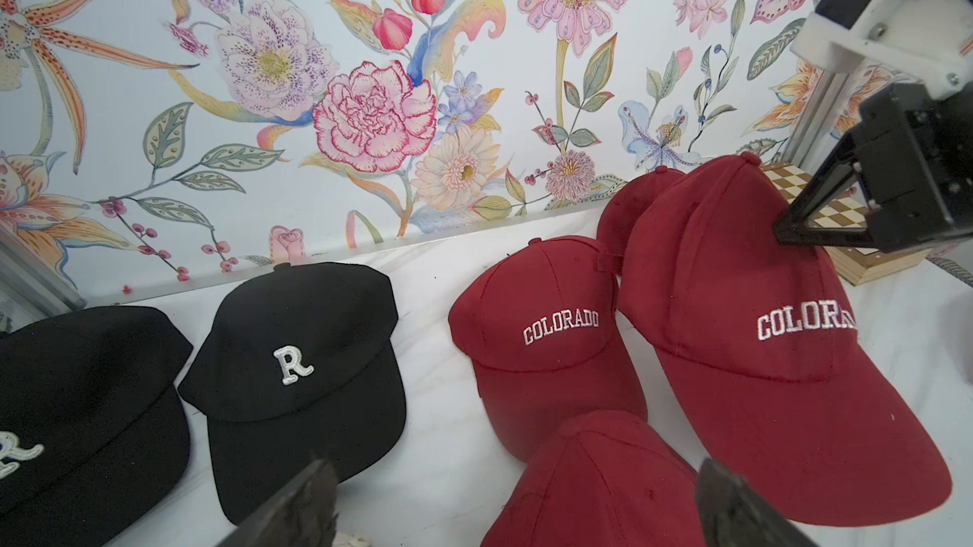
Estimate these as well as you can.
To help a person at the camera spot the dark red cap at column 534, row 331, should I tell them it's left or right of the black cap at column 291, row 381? right
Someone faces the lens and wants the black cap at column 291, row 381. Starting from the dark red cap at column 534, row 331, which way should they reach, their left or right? right
